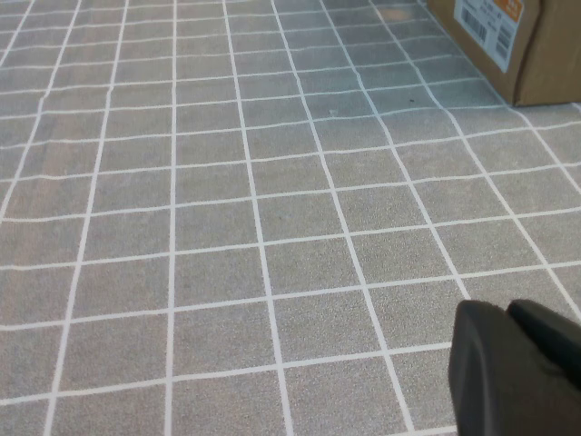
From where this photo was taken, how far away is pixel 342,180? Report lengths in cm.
about 34.1 cm

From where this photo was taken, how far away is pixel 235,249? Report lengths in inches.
about 11.8 in

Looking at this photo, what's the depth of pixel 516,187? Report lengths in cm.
about 33.4 cm

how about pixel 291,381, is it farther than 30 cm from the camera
no

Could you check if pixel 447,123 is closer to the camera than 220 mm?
no

